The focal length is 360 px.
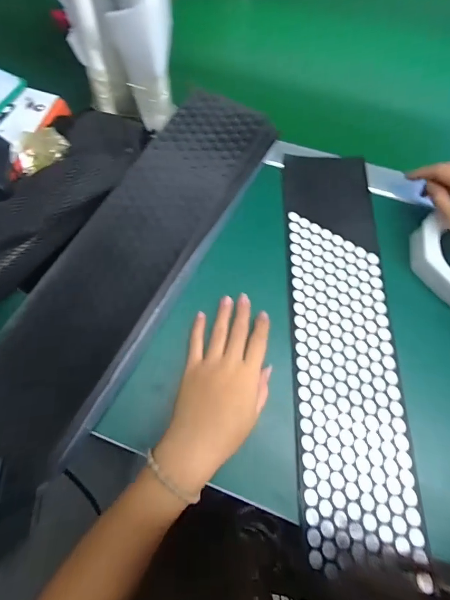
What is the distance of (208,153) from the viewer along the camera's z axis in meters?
0.377

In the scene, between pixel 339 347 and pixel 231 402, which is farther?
pixel 339 347

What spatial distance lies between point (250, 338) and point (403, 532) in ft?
0.631

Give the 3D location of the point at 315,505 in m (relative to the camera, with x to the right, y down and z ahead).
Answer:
(0.073, 0.167, 0.356)

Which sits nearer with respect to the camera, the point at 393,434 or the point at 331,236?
the point at 393,434

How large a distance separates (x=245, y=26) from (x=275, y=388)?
2.680ft

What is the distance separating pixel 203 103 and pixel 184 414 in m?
0.338

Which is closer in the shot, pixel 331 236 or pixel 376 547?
pixel 376 547

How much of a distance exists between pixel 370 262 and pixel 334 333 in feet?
0.303

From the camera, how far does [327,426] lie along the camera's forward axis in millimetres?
374

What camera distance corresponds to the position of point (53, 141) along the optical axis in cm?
36.4

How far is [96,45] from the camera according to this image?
336 mm

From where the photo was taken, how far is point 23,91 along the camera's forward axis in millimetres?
406

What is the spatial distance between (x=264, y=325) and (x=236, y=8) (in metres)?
0.760

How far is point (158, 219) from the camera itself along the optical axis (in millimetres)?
353

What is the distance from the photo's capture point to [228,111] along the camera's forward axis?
40.7 centimetres

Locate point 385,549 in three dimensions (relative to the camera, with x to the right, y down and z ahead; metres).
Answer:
(0.126, 0.194, 0.353)

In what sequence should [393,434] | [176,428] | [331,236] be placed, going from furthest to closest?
[331,236] > [393,434] > [176,428]

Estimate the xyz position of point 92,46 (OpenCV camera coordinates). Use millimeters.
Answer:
(-142, -271, 335)

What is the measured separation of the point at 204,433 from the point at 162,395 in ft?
0.247

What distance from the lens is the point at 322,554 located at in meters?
0.346

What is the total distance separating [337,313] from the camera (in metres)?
0.402

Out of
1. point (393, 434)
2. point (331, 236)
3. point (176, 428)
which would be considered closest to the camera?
point (176, 428)
